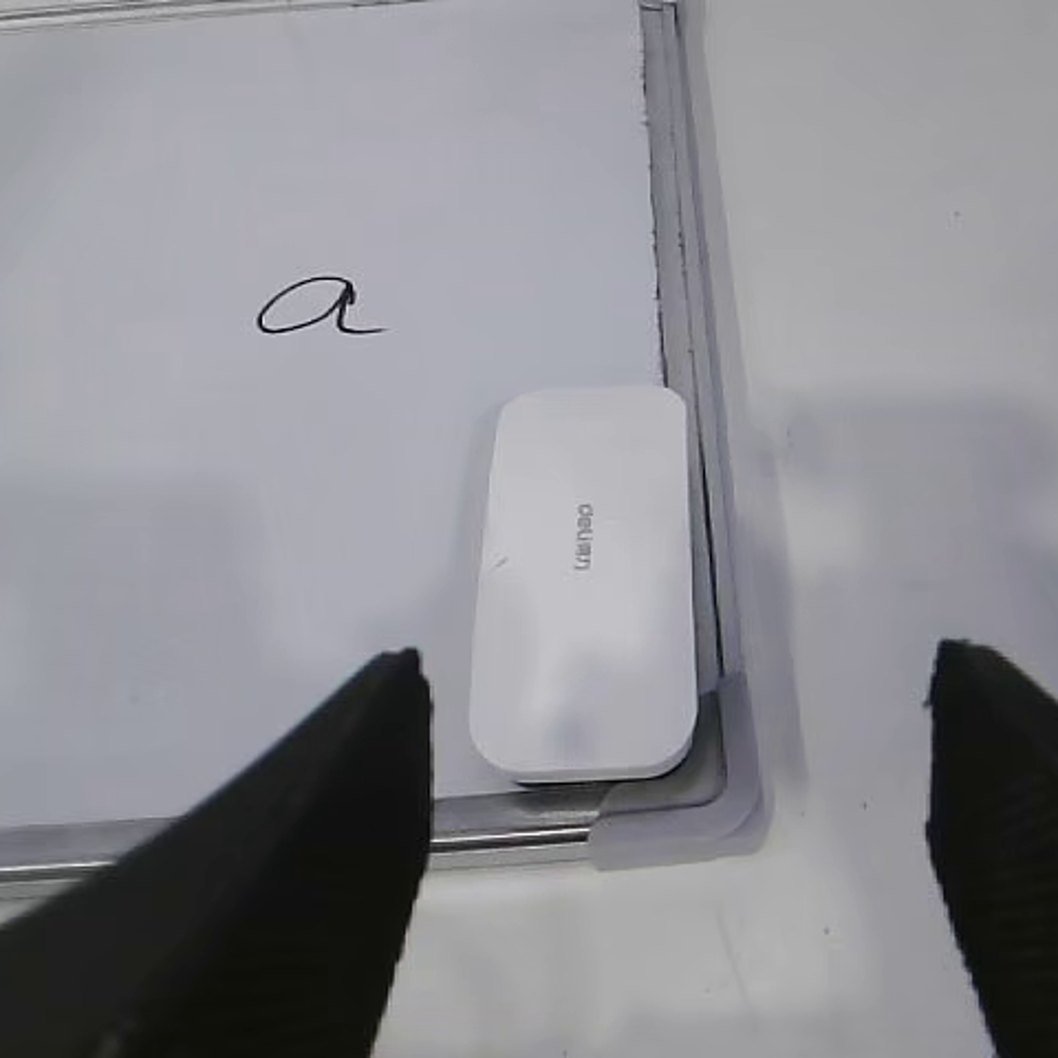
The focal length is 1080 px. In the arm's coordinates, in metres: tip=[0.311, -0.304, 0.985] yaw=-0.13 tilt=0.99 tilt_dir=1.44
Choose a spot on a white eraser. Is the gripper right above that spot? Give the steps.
White eraser: pixel (587, 578)
Where the gripper would land: (666, 980)
Gap right in the picture ≈ -0.022 m
Gap up in the picture ≈ 0.103 m
Picture right, in the arm's axes = (cos(yaw), sin(yaw)) = (cos(-0.13), sin(-0.13)) = (0.992, -0.130)
Picture up, in the arm's axes = (-sin(yaw), cos(yaw)) = (0.130, 0.992)
Move = gap right * picture right + gap up * picture up = -0.022 * (0.992, -0.130) + 0.103 * (0.130, 0.992) = (-0.008, 0.105) m
Goal = tip + move = (0.311, -0.304) + (-0.008, 0.105) = (0.303, -0.199) m
Distance to move = sqrt((-0.008)^2 + 0.105^2) = 0.105 m
Lined up (within 0.02 m)? 0.105 >= 0.02, so no
